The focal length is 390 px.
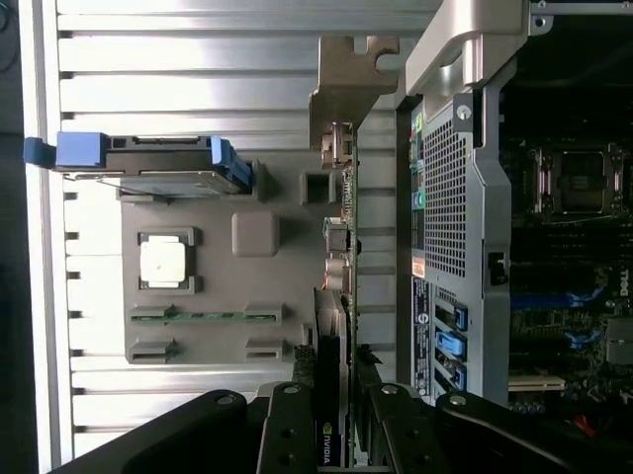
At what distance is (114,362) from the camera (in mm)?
396

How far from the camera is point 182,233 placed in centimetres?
37.4

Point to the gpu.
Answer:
(330,395)

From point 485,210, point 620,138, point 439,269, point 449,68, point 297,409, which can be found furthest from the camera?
point 620,138

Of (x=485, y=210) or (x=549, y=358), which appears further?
(x=549, y=358)

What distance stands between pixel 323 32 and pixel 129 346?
37.1cm

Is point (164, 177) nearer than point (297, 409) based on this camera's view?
No

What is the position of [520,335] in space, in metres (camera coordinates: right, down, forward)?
(0.204, 0.093, 0.384)

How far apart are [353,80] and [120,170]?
0.579ft

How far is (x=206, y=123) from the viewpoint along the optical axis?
38.9cm

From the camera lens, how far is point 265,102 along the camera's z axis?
0.390 meters

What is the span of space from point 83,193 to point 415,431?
16.09 inches

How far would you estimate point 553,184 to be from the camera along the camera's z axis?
37.3 cm

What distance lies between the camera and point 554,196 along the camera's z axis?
1.226 ft

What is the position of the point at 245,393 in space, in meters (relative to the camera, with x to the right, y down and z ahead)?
(-0.071, 0.154, 0.393)

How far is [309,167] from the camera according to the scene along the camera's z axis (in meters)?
0.389

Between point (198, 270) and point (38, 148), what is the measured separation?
0.187 m

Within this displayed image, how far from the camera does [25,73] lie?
0.382 m
